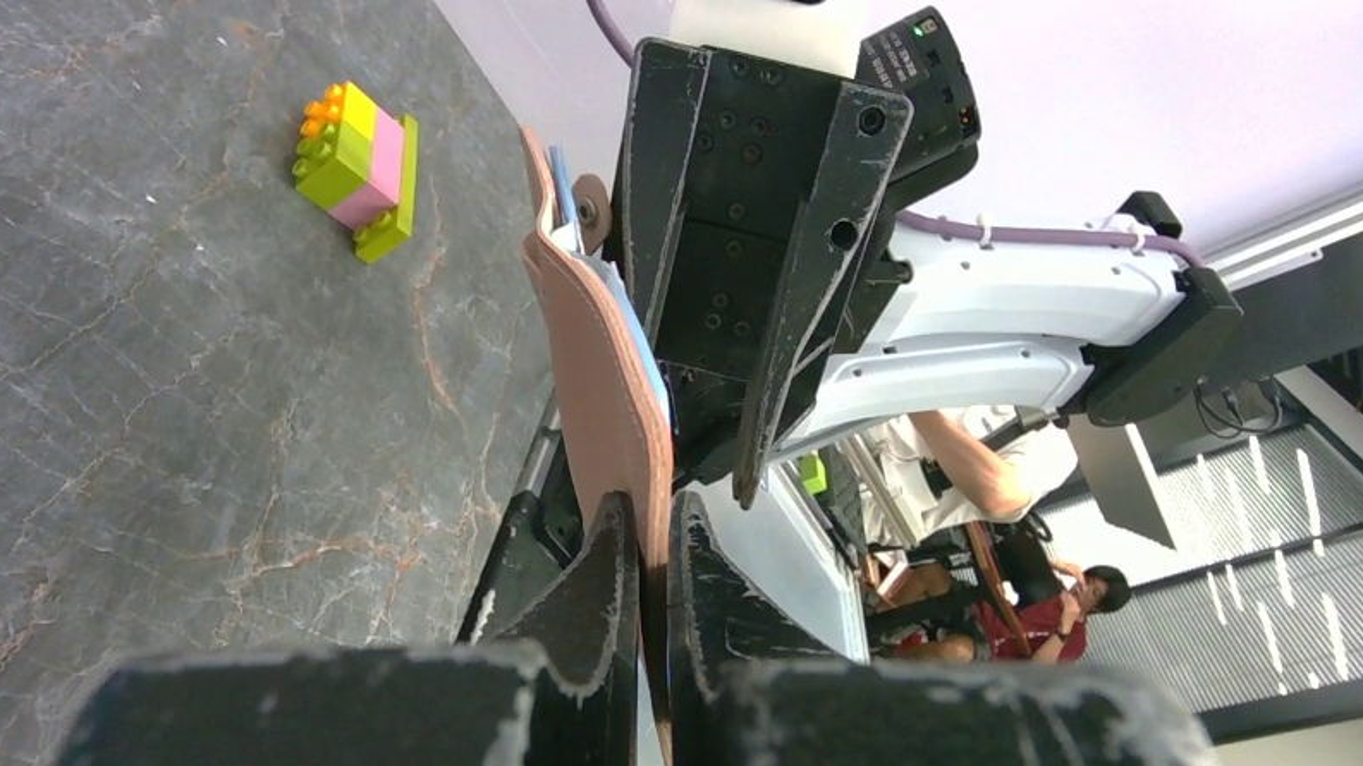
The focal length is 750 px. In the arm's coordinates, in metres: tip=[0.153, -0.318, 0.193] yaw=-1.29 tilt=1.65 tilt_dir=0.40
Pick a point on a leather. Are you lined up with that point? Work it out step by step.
Leather: at (611, 416)
Where the gripper would land if lowered vertically: (148, 739)
Offset right in the image ≈ -0.026 m (as if seen from straight overhead; perspective puts the point's pixel right of the landing spot)
Offset up in the image ≈ -0.002 m
Image right, in the arm's axes = (cos(yaw), sin(yaw)) = (cos(-1.29), sin(-1.29)) = (0.277, -0.961)
Image up, in the arm's axes = (-sin(yaw), cos(yaw)) = (0.961, 0.277)
Move = offset right · image right + offset up · image up = -0.026 · (0.277, -0.961) + (-0.002) · (0.961, 0.277) = (-0.009, 0.024) m
Target = tip + move = (0.153, -0.318) + (-0.009, 0.024) = (0.144, -0.294) m
Distance to move = √((-0.009)² + 0.024²) = 0.026 m
Lined up (within 0.02 m)? 0.026 ≥ 0.02, so no
